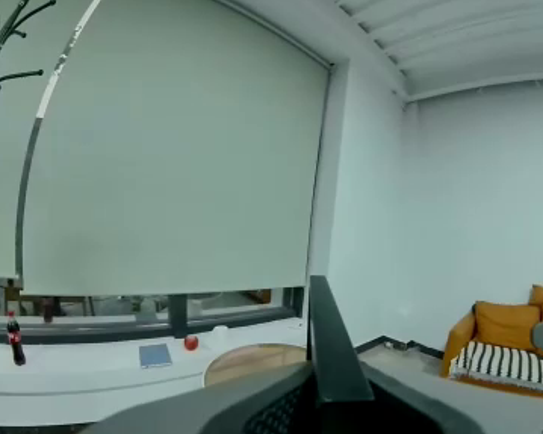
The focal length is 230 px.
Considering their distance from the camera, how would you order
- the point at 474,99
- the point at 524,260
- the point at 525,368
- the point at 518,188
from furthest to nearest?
1. the point at 474,99
2. the point at 518,188
3. the point at 524,260
4. the point at 525,368

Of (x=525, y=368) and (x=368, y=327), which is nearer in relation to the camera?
(x=525, y=368)

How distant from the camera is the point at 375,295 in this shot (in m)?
1.858

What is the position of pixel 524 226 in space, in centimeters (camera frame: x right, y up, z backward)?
(198.8, 0.8, -114.2)

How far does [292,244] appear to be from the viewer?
162.8cm

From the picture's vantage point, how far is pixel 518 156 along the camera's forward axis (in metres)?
1.236

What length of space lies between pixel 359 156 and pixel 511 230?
1452mm

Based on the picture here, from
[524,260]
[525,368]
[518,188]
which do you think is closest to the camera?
[525,368]

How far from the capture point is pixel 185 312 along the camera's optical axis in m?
1.287

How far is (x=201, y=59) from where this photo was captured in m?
1.300

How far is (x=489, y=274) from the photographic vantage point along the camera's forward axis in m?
1.316

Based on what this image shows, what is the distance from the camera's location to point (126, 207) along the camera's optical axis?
44.10 inches

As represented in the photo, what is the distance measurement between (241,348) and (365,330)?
1274 millimetres

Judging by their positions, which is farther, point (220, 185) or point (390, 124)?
point (390, 124)

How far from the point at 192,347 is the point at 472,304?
7.111ft

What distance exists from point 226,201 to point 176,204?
281 mm

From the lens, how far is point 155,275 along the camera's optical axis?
3.858ft

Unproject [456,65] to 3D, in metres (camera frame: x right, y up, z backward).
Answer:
(1.632, 1.562, -1.578)

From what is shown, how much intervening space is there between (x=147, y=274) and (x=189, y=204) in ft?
1.389

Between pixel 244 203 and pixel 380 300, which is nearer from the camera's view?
pixel 244 203

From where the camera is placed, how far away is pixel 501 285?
1213 mm

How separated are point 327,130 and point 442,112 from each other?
4.374 ft

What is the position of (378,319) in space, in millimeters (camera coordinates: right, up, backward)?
(1013, -1001, -1903)
